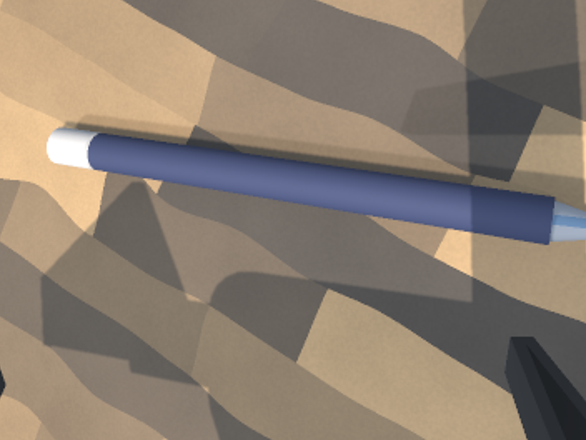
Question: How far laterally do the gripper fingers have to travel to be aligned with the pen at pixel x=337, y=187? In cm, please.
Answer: 1.5 centimetres to the right

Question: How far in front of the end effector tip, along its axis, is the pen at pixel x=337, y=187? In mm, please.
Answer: about 46 millimetres

